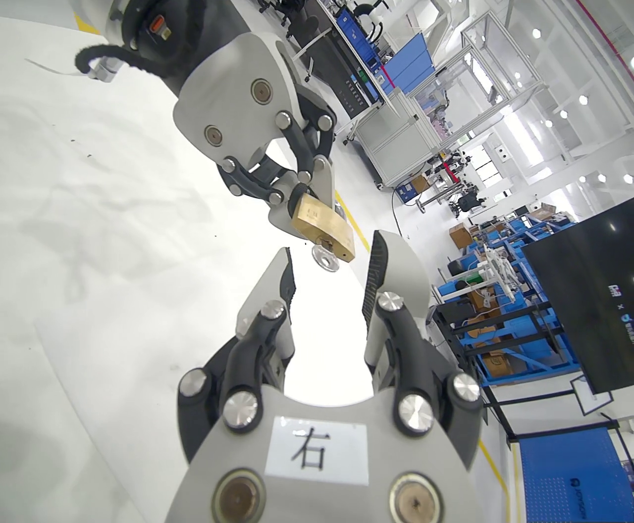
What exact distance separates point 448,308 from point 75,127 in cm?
261.7

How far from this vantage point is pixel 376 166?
11.234ft

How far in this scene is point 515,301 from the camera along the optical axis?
8.375 ft

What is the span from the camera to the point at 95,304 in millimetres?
201

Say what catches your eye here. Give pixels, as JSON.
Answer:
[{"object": "brass lock", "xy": [325, 227]}, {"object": "key", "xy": [325, 258]}]

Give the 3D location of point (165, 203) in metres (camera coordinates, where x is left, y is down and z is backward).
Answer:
(0.197, -0.058, -0.290)

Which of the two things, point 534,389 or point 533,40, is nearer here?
point 534,389

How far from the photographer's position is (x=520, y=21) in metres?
4.130

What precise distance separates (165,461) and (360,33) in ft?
11.157

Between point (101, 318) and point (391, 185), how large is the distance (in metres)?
3.728

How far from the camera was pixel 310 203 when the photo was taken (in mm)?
178

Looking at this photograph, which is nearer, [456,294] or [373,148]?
[456,294]

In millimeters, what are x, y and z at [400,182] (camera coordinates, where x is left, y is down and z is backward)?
(-1258, -1068, -3714)

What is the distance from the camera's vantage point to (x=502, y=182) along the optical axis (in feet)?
18.770

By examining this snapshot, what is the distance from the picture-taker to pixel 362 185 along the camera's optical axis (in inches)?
118.99

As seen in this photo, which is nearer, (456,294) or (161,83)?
(161,83)

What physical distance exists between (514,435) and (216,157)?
4212 millimetres

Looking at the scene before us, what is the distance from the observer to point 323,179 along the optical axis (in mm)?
180
